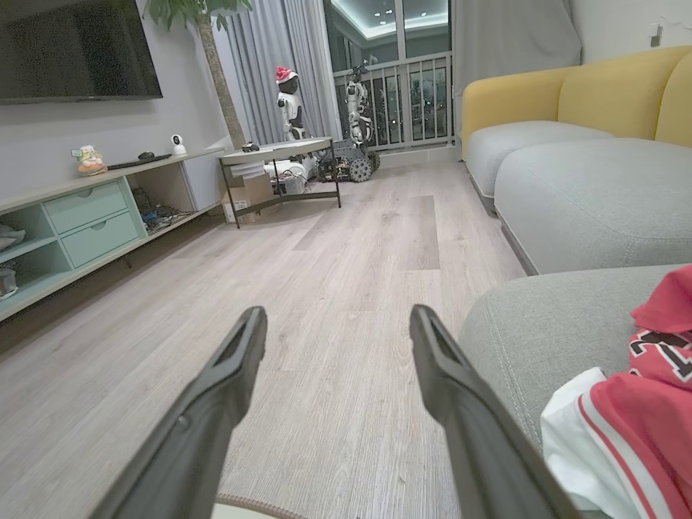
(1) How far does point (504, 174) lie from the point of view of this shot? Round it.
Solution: Around 1.5 m.
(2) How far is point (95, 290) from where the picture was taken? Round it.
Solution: Around 1.8 m.
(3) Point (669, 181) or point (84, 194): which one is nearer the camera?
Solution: Point (669, 181).
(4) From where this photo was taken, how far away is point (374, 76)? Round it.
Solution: Around 3.8 m.
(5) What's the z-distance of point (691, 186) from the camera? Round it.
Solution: Around 0.8 m.
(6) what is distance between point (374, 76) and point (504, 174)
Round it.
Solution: Around 2.7 m.
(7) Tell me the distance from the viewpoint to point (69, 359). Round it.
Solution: Around 1.2 m.
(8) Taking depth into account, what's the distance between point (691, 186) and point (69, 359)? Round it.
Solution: Around 1.8 m.
